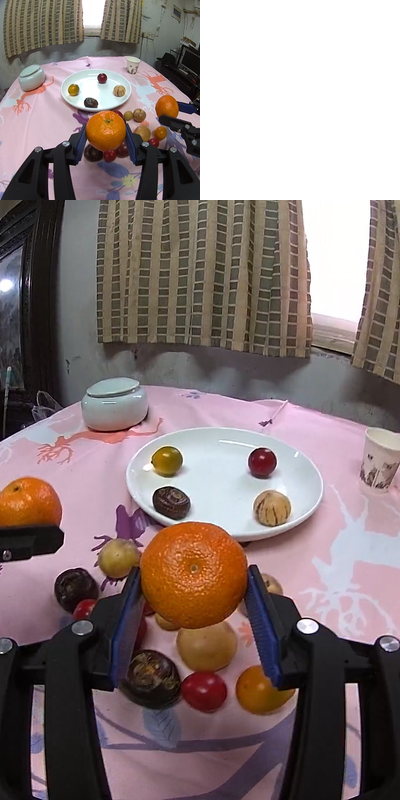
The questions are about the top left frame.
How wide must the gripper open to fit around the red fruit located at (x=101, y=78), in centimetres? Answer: 4.0 centimetres
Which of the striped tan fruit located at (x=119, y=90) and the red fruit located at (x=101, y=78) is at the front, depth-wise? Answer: the striped tan fruit
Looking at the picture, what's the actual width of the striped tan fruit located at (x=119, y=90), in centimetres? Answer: 4.3 centimetres
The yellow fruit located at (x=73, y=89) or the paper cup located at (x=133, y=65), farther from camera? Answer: the paper cup
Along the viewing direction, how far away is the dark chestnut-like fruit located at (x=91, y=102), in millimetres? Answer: 274 millimetres
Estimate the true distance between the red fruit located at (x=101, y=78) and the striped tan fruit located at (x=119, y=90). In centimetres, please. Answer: 10.0 centimetres
